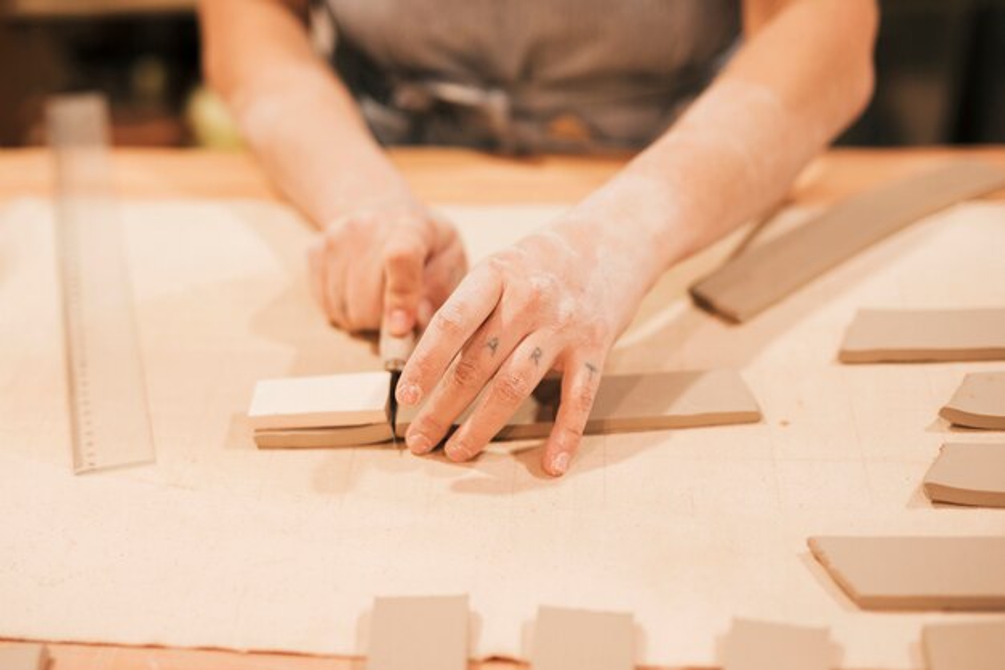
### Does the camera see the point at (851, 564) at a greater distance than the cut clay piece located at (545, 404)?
no

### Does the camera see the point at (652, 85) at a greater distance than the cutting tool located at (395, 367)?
yes

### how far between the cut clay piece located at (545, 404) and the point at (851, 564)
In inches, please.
8.4

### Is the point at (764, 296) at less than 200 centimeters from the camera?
yes

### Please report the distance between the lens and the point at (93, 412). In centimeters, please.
93.3

